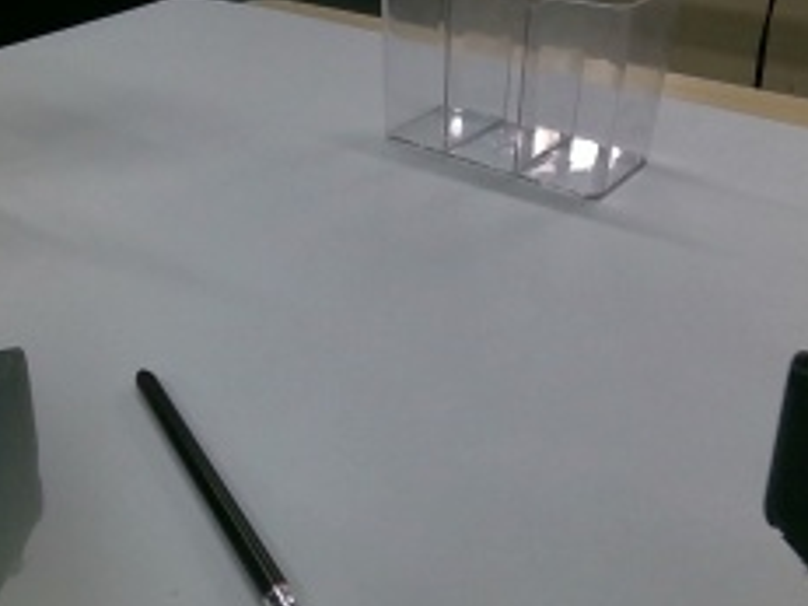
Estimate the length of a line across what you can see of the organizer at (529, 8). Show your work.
True size: about 13.1 cm
Edges: (387, 44), (666, 70)
Apparent size = sqrt((666 - 387)^2 + (70 - 44)^2) = 280 px
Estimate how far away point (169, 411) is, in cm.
24.2
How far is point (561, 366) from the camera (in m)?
0.26
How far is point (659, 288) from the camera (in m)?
0.29
